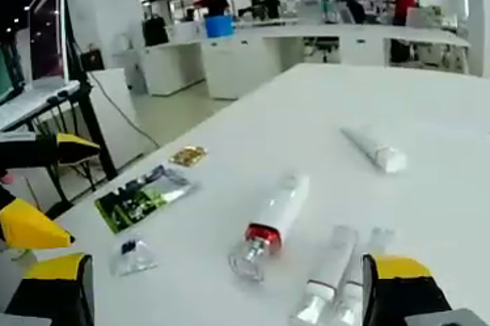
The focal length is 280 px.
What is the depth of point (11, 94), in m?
1.12
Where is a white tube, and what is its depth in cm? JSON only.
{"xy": [389, 159], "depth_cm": 36.5}
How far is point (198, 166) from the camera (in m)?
0.49
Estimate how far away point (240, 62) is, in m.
2.89
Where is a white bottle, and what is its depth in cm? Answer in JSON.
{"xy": [267, 231], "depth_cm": 27.5}
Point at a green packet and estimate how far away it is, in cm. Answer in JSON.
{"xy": [125, 207], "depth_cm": 40.4}
